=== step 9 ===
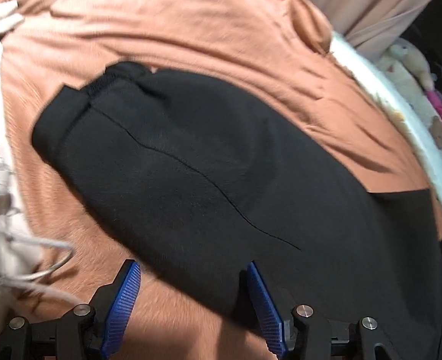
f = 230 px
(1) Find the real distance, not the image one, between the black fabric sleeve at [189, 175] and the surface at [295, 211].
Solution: 79 millimetres
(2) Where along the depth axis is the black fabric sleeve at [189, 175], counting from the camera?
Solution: 127 millimetres
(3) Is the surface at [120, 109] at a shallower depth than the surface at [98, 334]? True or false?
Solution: false
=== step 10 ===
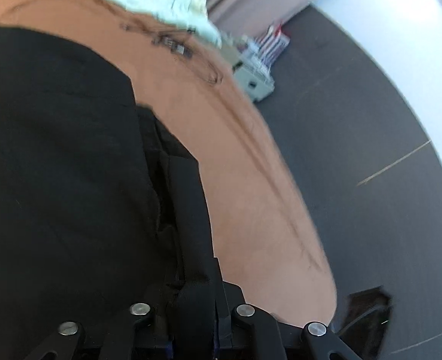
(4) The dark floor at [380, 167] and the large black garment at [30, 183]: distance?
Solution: 1476 millimetres
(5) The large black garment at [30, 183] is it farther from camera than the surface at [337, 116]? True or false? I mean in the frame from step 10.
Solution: false
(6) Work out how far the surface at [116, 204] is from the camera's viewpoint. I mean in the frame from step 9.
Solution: 106 millimetres
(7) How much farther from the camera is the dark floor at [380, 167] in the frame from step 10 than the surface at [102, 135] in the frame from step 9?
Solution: 1014 millimetres
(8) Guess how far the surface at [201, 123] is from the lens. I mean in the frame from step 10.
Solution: 423 millimetres
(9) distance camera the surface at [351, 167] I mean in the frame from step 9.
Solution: 268 millimetres
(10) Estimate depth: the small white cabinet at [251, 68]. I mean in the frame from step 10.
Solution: 1316 millimetres
